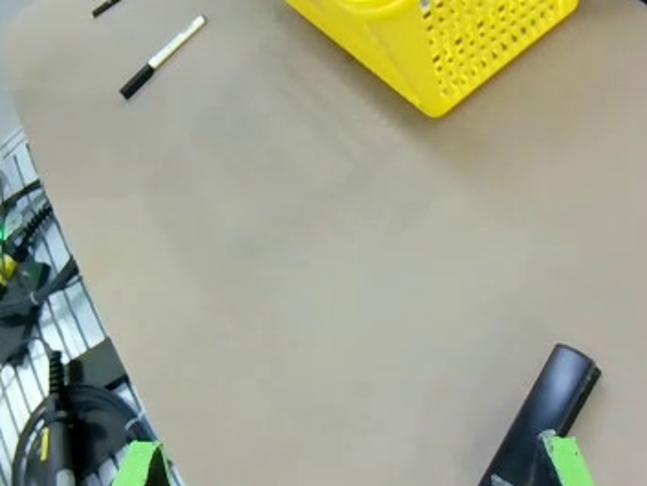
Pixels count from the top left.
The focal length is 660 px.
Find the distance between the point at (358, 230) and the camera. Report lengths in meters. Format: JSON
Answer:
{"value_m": 0.563}
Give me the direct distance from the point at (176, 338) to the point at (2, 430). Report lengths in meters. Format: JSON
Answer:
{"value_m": 0.405}
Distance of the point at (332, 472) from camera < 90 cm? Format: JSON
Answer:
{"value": true}
